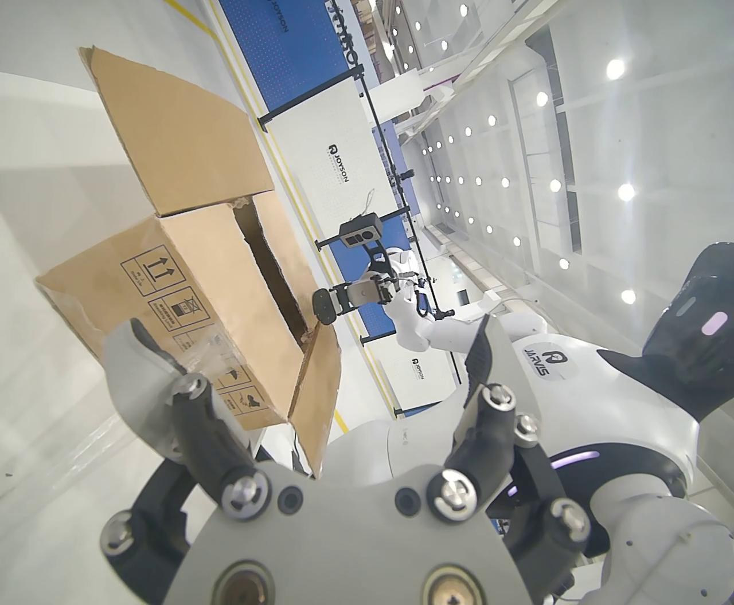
Range to point (228, 70)? A rough figure will do. Reply in plain English. Estimated at 243 centimeters.
Depth estimate for point (555, 149), please. A rough figure will do. Reply in plain English. It's about 483 centimeters away.
At what distance from the camera does point (316, 167) appear? A rough figure will do. Reply in plain English. About 288 centimeters.
which one closer to camera, point (213, 169) or point (378, 432)? Reply in plain English. Point (213, 169), I think.
what is distance of point (445, 82) to the camera
A rough figure will do. Reply in plain English. I'd say 590 centimeters.
500 centimeters — is point (242, 82) closer than that to the camera? Yes.
What is the distance between point (228, 70) and point (445, 82), measured point to point? A rough figure will do. Reply in plain English. Somewhere around 552 centimeters.
